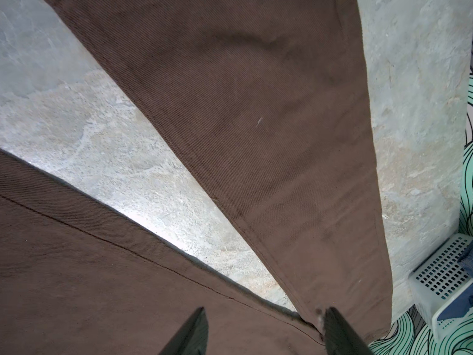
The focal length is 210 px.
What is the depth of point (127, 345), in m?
0.281
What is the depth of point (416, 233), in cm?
50.5
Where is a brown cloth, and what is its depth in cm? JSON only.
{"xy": [243, 77], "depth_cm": 19.2}
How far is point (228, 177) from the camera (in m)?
0.231
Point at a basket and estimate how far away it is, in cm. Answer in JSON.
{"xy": [439, 280], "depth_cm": 55.0}
